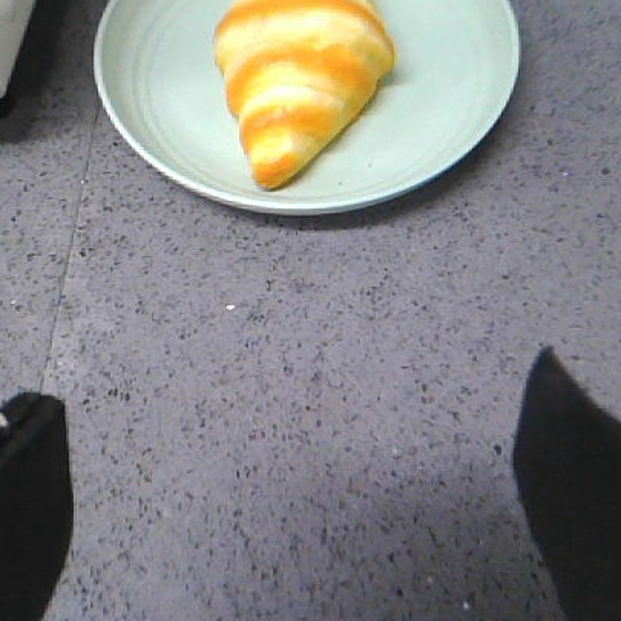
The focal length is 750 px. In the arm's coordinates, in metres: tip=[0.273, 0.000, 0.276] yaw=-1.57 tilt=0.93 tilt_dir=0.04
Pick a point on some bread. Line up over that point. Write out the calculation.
Bread: pixel (302, 39)
Where the gripper would land: (326, 596)
Gap right in the picture ≈ 0.002 m
Gap up in the picture ≈ 0.210 m
Picture right, in the arm's axes = (cos(yaw), sin(yaw)) = (cos(-1.57), sin(-1.57)) = (0.001, -1.000)
Picture up, in the arm's axes = (-sin(yaw), cos(yaw)) = (1.000, 0.001)
Move = gap right × picture right + gap up × picture up = 0.002 × (0.001, -1.000) + 0.210 × (1.000, 0.001) = (0.210, -0.002) m
Goal = tip + move = (0.273, 0.000) + (0.210, -0.002) = (0.483, -0.002) m
Distance to move = √(0.210² + (-0.002)²) = 0.210 m
Already lined up (within 0.02 m)? 0.210 ≥ 0.02, so no
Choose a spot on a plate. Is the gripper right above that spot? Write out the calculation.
Plate: pixel (450, 19)
Where the gripper would land: (326, 596)
Gap right in the picture ≈ 0.075 m
Gap up in the picture ≈ 0.256 m
Picture right, in the arm's axes = (cos(yaw), sin(yaw)) = (cos(-1.57), sin(-1.57)) = (0.001, -1.000)
Picture up, in the arm's axes = (-sin(yaw), cos(yaw)) = (1.000, 0.001)
Move = gap right × picture right + gap up × picture up = 0.075 × (0.001, -1.000) + 0.256 × (1.000, 0.001) = (0.256, -0.075) m
Goal = tip + move = (0.273, 0.000) + (0.256, -0.075) = (0.529, -0.075) m
Distance to move = √(0.256² + (-0.075)²) = 0.267 m
Lined up (within 0.02 m)? 0.267 ≥ 0.02, so no
